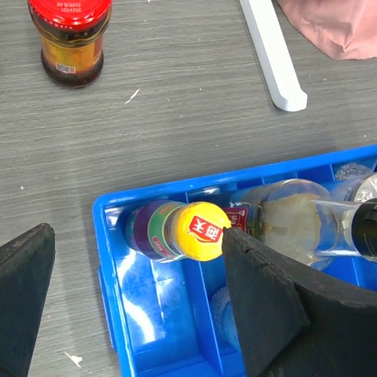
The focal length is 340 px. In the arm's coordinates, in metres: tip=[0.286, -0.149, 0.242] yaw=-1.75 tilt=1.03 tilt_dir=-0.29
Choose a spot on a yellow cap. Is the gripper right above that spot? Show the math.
Yellow cap: pixel (200, 232)
Going straight down, the gripper lands at: (107, 236)
Gap right in the image ≈ 0.042 m
Gap up in the image ≈ 0.000 m
Image right, in the arm's axes = (cos(yaw), sin(yaw)) = (cos(-1.75), sin(-1.75)) = (-0.178, -0.984)
Image up, in the arm's axes = (-sin(yaw), cos(yaw)) = (0.984, -0.178)
Move = gap right × image right + gap up × image up = 0.042 × (-0.178, -0.984) + 0.000 × (0.984, -0.178) = (-0.007, -0.041) m
New position = tip + move = (0.286, -0.149) + (-0.007, -0.041) = (0.279, -0.190) m
Distance to move = √((-0.007)² + (-0.041)²) = 0.042 m
Lined up (within 0.02 m)? 0.042 ≥ 0.02, so no
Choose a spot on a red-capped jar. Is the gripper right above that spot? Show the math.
Red-capped jar: pixel (70, 39)
Going straight down, the gripper lands at: (107, 236)
Gap right in the image ≈ -0.035 m
Gap up in the image ≈ 0.155 m
Image right, in the arm's axes = (cos(yaw), sin(yaw)) = (cos(-1.75), sin(-1.75)) = (-0.178, -0.984)
Image up, in the arm's axes = (-sin(yaw), cos(yaw)) = (0.984, -0.178)
Move = gap right × image right + gap up × image up = -0.035 × (-0.178, -0.984) + 0.155 × (0.984, -0.178) = (0.159, 0.007) m
New position = tip + move = (0.286, -0.149) + (0.159, 0.007) = (0.445, -0.142) m
Distance to move = √(0.159² + 0.007²) = 0.159 m
Lined up (within 0.02 m)? 0.159 ≥ 0.02, so no
